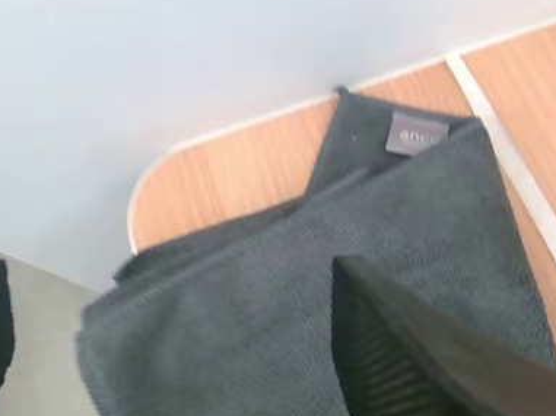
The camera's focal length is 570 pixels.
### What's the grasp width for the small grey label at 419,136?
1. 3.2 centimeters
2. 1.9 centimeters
1. 3.2 centimeters

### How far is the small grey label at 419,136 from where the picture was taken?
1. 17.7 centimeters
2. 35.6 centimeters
2. 35.6 centimeters

